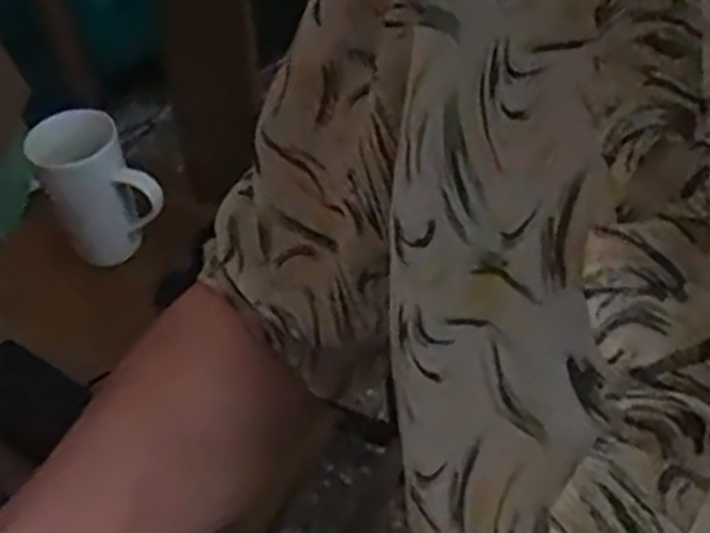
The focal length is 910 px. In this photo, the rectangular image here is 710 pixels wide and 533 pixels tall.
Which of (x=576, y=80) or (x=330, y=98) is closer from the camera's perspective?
(x=576, y=80)

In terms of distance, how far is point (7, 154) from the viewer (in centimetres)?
157.0

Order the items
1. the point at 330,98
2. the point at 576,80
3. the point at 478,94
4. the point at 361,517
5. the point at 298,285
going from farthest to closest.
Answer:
1. the point at 361,517
2. the point at 298,285
3. the point at 330,98
4. the point at 478,94
5. the point at 576,80

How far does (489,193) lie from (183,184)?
0.76m

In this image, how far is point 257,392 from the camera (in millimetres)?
397

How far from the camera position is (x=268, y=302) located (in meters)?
0.38

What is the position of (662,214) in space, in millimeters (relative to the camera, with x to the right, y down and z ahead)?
(74, -12, 221)

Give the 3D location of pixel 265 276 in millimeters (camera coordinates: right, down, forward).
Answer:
(-38, 4, 387)

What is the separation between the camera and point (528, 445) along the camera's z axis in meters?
0.26

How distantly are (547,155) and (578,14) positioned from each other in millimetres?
39

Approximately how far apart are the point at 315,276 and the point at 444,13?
0.14 m

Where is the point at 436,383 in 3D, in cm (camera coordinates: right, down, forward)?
(2.5, 3.7, 28.7)

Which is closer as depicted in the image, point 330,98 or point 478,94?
point 478,94

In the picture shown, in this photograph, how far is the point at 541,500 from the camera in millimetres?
256

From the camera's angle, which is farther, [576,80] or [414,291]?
[414,291]

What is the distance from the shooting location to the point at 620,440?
0.24m

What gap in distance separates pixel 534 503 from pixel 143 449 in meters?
0.15

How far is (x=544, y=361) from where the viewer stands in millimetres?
257

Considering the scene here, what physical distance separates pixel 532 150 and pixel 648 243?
4.9cm

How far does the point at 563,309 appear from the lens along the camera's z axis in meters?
0.25

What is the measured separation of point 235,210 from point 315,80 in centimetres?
10.5

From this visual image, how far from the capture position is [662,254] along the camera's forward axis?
8.60 inches

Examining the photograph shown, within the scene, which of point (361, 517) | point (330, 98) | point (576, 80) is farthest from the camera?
point (361, 517)
